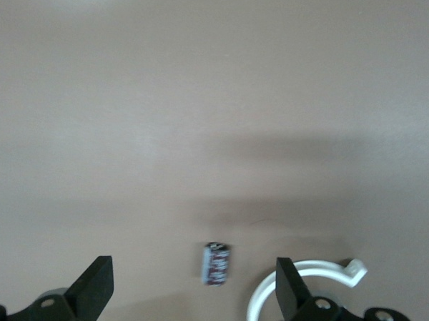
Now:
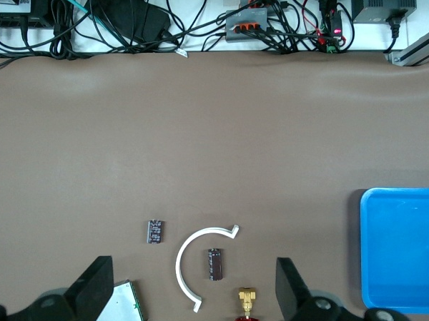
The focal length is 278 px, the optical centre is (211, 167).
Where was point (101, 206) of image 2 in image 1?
[127, 215]
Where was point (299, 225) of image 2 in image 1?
out of view
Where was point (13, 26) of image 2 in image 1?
out of view
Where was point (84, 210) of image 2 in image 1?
[99, 219]
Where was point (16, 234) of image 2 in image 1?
out of view
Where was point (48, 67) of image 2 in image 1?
out of view
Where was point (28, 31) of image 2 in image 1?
out of view
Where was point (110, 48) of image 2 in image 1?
out of view
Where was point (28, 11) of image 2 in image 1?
out of view
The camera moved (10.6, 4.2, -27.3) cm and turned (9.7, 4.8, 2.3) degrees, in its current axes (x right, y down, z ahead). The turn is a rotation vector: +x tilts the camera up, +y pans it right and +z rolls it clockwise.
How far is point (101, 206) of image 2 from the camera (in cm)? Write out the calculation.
In image 1: (127, 215)
Lens distortion: small
With the camera's turn undone = (127, 215) rotated by (-9.7, -4.8, -2.3) degrees = (99, 272)
Shift in y = 272 - 206 = 66 px
Pixels from centre = 272 - 167 = 105 px
Depth = (focal length * move down - pixels from centre * move ahead) / shift = (278 * 4.2 - 105 * (-27.3)) / 66 = (1167.6 - (-2866.5)) / 66 = 4034.1 / 66 = 61.1 cm
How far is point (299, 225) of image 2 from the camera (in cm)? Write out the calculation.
In image 1: out of view, so can't triangulate
Depth: about 61.7 cm
